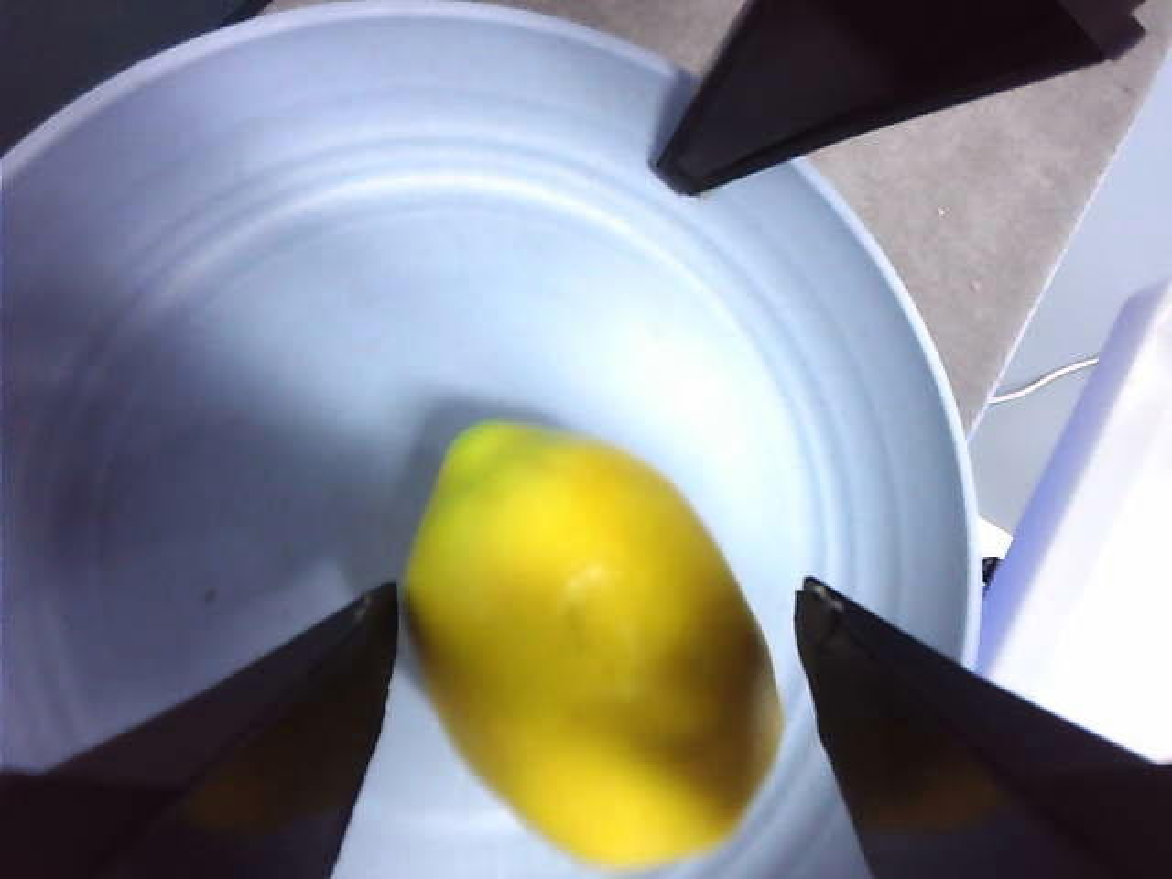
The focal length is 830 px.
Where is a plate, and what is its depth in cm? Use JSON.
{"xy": [222, 275], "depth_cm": 19.5}
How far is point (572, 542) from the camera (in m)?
0.13
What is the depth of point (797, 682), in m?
0.22
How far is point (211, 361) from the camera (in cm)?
19.2
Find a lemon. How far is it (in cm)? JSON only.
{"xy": [586, 669], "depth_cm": 12.4}
